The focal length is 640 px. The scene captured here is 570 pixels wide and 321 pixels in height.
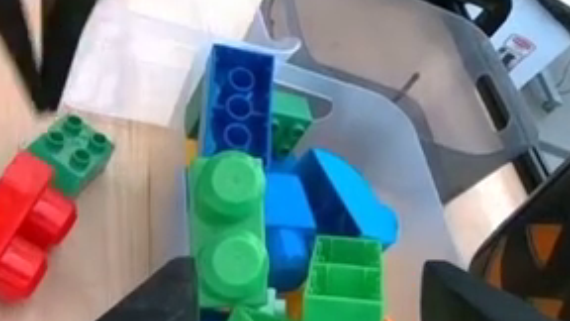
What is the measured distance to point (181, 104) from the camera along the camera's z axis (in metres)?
0.382

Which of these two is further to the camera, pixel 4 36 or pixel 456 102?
pixel 456 102

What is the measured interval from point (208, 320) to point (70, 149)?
0.131m

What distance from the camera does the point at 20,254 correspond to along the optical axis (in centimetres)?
26.5

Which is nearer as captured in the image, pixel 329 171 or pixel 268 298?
pixel 268 298

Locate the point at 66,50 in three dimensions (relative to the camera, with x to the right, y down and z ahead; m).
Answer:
(-0.090, -0.045, 0.259)

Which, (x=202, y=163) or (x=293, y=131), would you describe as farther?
(x=293, y=131)

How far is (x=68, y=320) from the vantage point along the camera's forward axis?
0.284 m

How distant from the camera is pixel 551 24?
2069mm

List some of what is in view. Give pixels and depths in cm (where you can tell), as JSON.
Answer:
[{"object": "green blocks", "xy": [301, 320], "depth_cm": 25.3}, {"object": "clear plastic tub", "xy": [400, 193]}]

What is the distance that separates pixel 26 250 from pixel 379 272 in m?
0.150

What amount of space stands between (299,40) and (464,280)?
300 millimetres

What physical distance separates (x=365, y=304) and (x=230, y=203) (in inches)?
2.59

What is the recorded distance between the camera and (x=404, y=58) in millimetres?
551

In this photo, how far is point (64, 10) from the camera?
24.7 cm

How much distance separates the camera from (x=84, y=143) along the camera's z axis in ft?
1.096

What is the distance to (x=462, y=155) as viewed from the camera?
44.6 cm

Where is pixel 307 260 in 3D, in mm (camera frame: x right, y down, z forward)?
(10, 45, 288)
